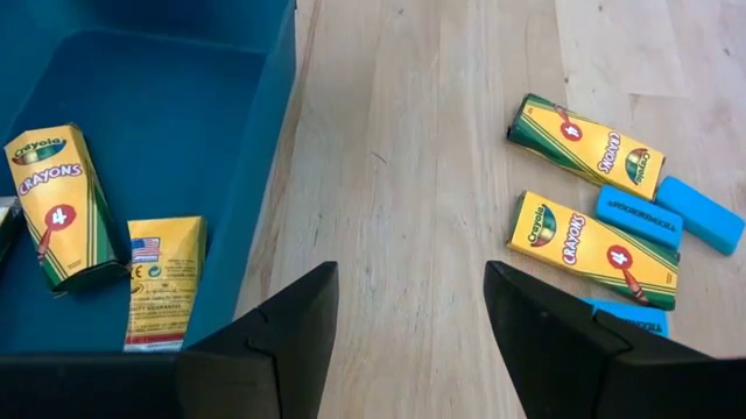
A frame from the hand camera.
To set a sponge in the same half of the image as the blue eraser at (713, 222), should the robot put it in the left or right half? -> Right
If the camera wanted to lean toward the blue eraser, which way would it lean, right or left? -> Right
